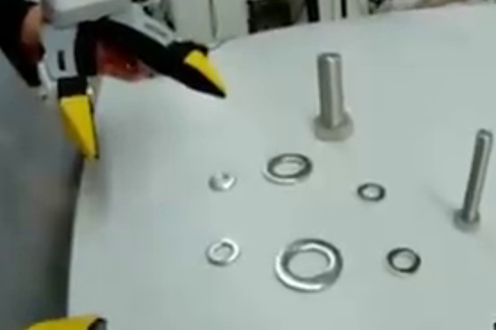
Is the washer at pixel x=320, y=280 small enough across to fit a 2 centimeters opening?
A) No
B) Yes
A
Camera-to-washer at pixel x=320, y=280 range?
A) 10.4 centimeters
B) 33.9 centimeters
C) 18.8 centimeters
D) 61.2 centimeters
C
